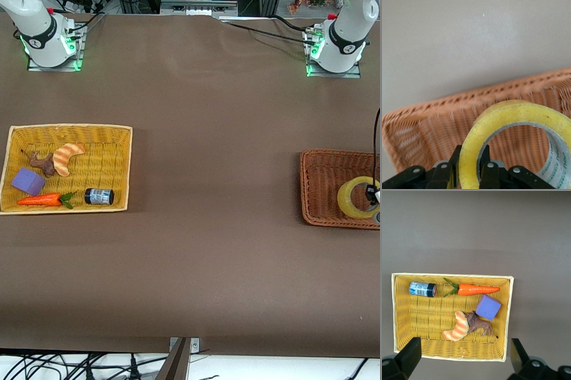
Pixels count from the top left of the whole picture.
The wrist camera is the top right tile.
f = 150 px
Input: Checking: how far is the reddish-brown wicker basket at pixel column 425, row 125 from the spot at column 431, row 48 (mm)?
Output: 147 mm.
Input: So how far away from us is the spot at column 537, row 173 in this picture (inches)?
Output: 6.5 in.
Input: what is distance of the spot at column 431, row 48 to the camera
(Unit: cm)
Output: 27.6 cm.
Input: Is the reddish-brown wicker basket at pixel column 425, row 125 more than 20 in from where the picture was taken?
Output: No.
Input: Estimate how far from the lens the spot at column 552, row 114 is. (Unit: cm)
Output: 11.6 cm.
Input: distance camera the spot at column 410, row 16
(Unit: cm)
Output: 26.8 cm.
